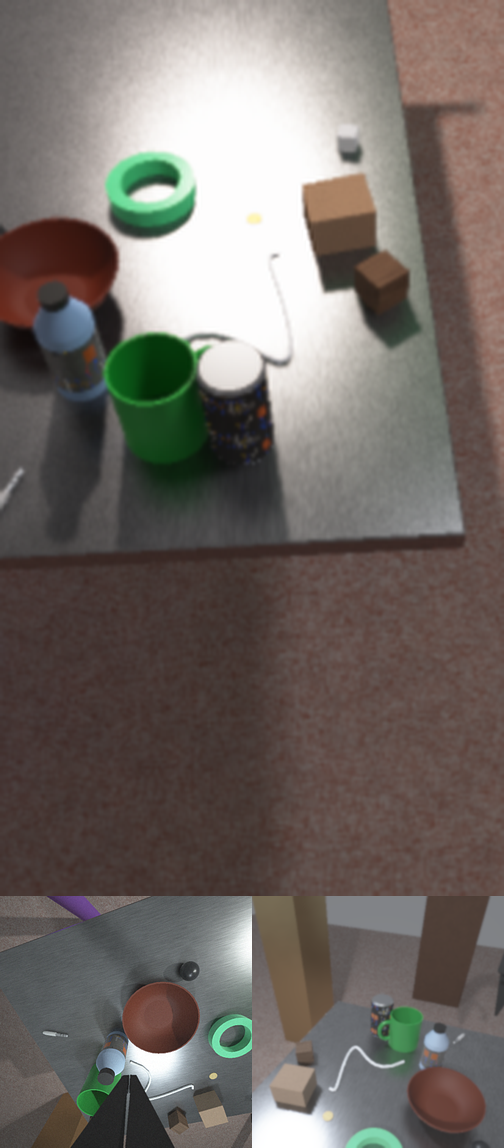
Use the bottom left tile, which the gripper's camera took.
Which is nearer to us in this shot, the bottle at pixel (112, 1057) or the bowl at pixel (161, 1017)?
The bottle
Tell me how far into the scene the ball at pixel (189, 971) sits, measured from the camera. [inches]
11.0 in
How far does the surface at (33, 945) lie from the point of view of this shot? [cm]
33.4 cm
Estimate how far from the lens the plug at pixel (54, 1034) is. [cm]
40.2 cm
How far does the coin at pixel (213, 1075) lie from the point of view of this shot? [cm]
41.1 cm
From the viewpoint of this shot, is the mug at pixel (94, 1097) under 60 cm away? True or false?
True
